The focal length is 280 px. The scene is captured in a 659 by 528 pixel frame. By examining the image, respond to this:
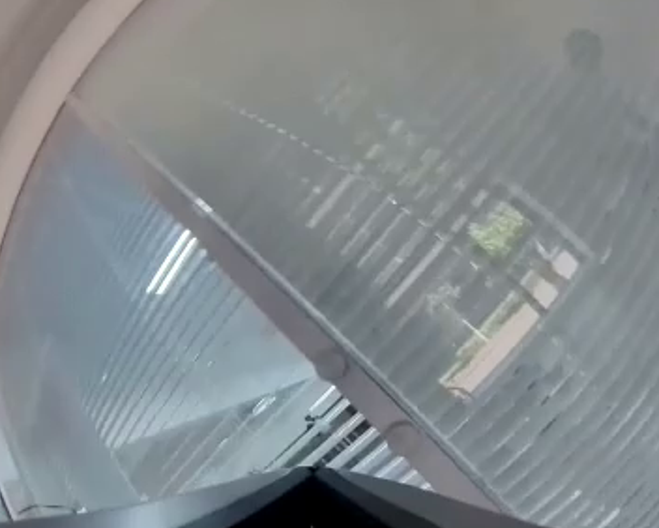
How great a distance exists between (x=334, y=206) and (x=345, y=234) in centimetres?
3.0

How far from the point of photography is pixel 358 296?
0.781 ft

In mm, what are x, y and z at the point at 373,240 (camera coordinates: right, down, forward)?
(38, -21, 249)

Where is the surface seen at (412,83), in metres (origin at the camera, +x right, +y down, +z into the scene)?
(0.088, -0.199, 0.292)

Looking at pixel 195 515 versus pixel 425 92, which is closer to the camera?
pixel 195 515

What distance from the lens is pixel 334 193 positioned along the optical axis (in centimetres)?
27.1

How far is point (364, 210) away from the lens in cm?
25.9

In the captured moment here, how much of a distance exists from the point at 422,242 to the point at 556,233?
0.399 feet

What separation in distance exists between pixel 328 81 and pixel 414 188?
0.172 meters

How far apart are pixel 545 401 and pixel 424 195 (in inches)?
7.93

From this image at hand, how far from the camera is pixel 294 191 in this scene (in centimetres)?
28.2

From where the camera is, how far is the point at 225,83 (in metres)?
0.362

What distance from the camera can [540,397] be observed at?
179 millimetres

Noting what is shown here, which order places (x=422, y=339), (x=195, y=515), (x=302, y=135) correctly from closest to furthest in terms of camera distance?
(x=195, y=515) → (x=422, y=339) → (x=302, y=135)

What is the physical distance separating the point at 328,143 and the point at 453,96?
14.0cm

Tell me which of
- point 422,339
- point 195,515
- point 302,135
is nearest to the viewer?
point 195,515

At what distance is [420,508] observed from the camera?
0.061 metres

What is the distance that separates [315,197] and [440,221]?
0.380ft

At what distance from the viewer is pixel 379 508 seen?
0.063 m

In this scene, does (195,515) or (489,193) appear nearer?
(195,515)

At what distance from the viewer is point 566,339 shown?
0.609 feet

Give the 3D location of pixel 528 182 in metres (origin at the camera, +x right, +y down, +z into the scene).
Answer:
(0.179, -0.082, 0.234)
